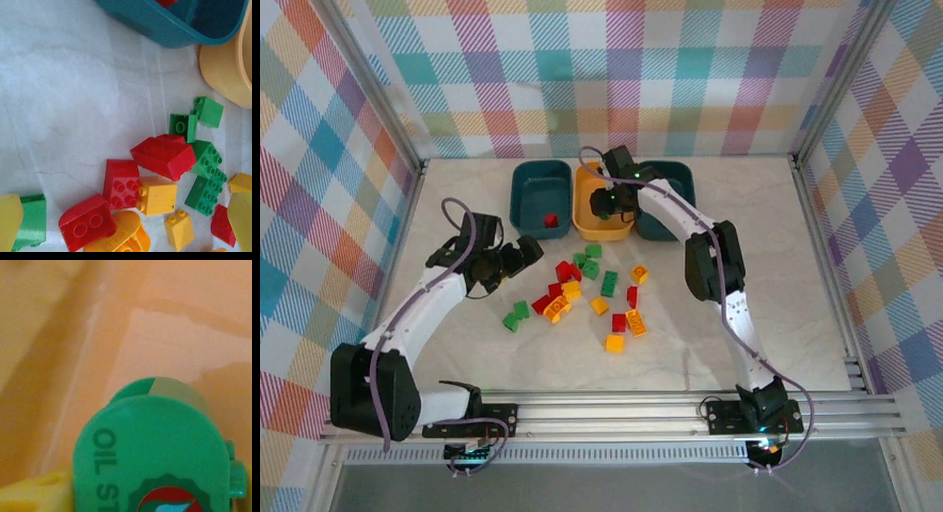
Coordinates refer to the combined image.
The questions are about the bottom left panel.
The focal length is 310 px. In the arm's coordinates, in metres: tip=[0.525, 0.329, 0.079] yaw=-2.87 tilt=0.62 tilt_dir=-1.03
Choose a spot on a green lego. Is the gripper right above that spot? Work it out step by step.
Green lego: at (152, 465)
Spot straight below the gripper: (161, 480)
Offset right in the picture ≈ 0.002 m
Offset up in the picture ≈ 0.008 m
Picture right, in the arm's axes = (cos(yaw), sin(yaw)) = (cos(-2.87), sin(-2.87)) = (-0.963, -0.268)
Picture up, in the arm's axes = (-sin(yaw), cos(yaw)) = (0.268, -0.963)
Move = offset right * picture right + offset up * picture up = 0.002 * (-0.963, -0.268) + 0.008 * (0.268, -0.963) = (0.000, -0.008) m
New position = tip + move = (0.525, 0.329) + (0.000, -0.008) = (0.525, 0.321) m
Length of the move = sqrt(0.000^2 + (-0.008)^2) = 0.008 m
Lined up (within 0.02 m)? 0.008 < 0.02, so yes
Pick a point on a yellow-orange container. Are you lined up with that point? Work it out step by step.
Yellow-orange container: at (26, 291)
Spot straight below the gripper: (161, 480)
Offset right in the picture ≈ -0.054 m
Offset up in the picture ≈ 0.067 m
Picture right, in the arm's axes = (cos(yaw), sin(yaw)) = (cos(-2.87), sin(-2.87)) = (-0.963, -0.268)
Picture up, in the arm's axes = (-sin(yaw), cos(yaw)) = (0.268, -0.963)
Move = offset right * picture right + offset up * picture up = -0.054 * (-0.963, -0.268) + 0.067 * (0.268, -0.963) = (0.070, -0.050) m
New position = tip + move = (0.525, 0.329) + (0.070, -0.050) = (0.595, 0.279) m
Length of the move = sqrt(0.070^2 + (-0.050)^2) = 0.086 m
Lined up (within 0.02 m)? 0.086 >= 0.02, so no
